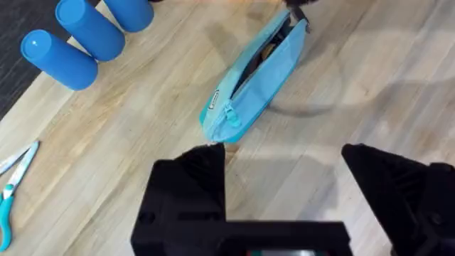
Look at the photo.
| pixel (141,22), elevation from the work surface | 0.6in |
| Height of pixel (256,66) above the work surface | 3.5in |
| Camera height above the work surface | 17.1in |
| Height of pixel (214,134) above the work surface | 2.1in |
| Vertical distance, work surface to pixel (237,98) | 3.9in |
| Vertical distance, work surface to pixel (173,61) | 0.0in |
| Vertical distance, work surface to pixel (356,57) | 0.0in |
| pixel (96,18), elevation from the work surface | 3.1in |
